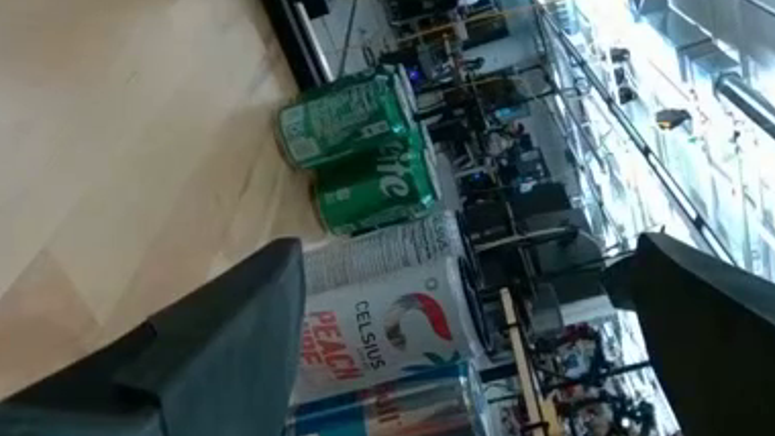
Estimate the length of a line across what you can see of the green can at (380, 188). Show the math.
Physical size ≈ 12.1 cm
Edges: (321, 212), (433, 167)
Size in pixels = sqrt((433 - 321)^2 + (212 - 167)^2) = 121 px
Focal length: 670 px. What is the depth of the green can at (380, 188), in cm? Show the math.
Depth = focal length * physical size / size in pixels = 670 * 12.1 / 121 = 67.0 cm
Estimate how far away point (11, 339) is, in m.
0.25
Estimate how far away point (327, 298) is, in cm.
37.6
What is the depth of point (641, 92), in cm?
504.5
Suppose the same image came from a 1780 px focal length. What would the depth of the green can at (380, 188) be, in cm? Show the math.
Depth = focal length * physical size / size in pixels = 1780 * 12.1 / 121 = 178.0 cm
